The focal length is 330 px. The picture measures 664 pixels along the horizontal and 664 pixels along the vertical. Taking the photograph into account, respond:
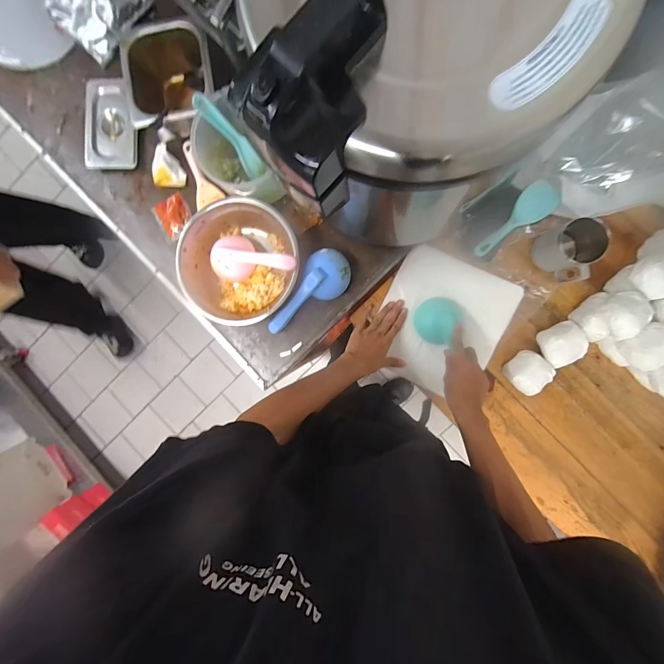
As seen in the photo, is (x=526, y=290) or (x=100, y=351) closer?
(x=526, y=290)

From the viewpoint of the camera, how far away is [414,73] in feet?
2.285

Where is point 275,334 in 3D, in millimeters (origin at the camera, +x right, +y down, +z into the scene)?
(-116, 5, 682)

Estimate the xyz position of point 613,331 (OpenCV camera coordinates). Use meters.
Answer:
(0.519, -0.002, 0.606)

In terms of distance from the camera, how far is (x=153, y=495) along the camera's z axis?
0.222m

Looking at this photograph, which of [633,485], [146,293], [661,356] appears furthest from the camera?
[146,293]

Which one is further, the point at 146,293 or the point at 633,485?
the point at 146,293

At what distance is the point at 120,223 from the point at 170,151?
0.637ft

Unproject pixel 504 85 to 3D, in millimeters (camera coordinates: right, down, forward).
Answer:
(151, -215, 287)

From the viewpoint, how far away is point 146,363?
145.8cm

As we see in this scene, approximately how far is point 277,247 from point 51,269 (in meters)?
1.305

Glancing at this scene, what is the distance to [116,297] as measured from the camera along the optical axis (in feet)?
4.883

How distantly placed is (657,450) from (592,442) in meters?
0.121

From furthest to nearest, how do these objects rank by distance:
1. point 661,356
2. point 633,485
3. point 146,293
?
point 146,293, point 633,485, point 661,356

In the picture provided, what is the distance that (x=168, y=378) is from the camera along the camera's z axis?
4.813 ft

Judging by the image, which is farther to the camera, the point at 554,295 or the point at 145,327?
the point at 145,327

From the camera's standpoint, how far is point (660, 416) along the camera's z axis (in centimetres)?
66.5

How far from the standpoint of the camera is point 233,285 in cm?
68.9

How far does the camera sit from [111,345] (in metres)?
1.359

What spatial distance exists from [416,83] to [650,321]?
0.655 meters

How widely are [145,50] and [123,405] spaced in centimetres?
135.1

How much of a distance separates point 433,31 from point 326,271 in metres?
0.502

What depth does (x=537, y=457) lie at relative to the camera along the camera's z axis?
0.697 m
